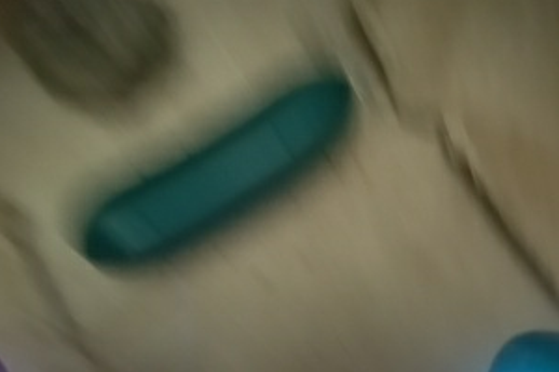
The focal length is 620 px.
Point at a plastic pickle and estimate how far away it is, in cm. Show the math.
Location: (220, 172)
Edges: (88, 258), (350, 102)
Apparent size = sqrt((350 - 88)^2 + (258 - 102)^2) = 305 px
Real size ≈ 7.7 cm
Depth = focal length * real size / apparent size = 620 * 7.7 / 305 = 15.7 cm
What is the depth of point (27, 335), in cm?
14.0
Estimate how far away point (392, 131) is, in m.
0.164
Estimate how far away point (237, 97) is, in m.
0.158
